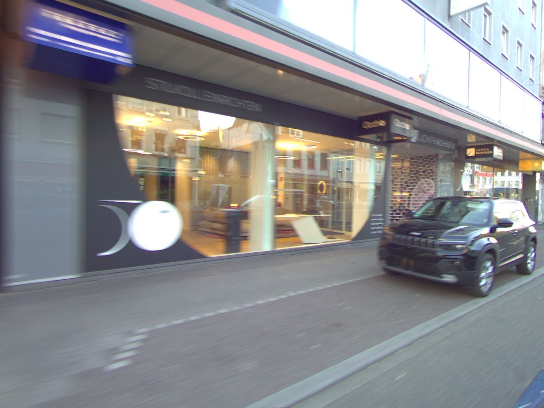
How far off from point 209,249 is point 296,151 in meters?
6.51

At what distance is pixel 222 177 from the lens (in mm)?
12780

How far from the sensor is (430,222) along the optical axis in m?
5.66

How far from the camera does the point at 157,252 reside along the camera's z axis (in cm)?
602

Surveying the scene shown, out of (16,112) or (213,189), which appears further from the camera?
(213,189)

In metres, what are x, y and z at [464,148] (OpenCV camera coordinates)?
(7.98, -2.22, 13.69)

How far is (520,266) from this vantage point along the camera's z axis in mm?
6846

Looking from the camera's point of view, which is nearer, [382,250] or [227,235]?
[382,250]

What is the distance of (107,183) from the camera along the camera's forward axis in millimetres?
5486

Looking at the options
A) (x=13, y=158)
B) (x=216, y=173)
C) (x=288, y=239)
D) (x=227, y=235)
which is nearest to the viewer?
(x=13, y=158)

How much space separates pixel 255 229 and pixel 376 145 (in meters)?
5.24

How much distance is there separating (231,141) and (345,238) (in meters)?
4.77

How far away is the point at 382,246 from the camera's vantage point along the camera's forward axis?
5959mm

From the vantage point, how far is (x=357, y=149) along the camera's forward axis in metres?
10.5

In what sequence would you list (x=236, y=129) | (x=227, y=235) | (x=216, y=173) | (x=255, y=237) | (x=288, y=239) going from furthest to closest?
(x=216, y=173)
(x=288, y=239)
(x=236, y=129)
(x=255, y=237)
(x=227, y=235)

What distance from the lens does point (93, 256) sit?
5.39 metres

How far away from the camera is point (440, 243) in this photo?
5.09 metres

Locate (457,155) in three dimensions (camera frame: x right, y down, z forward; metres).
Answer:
(7.44, -1.88, 13.30)

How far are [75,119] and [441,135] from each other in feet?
34.3

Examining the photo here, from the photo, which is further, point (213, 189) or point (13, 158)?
point (213, 189)

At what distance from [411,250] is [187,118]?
5349 millimetres

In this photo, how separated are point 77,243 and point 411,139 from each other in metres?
8.99

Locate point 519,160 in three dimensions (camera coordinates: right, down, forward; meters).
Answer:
(13.72, -2.33, 18.23)
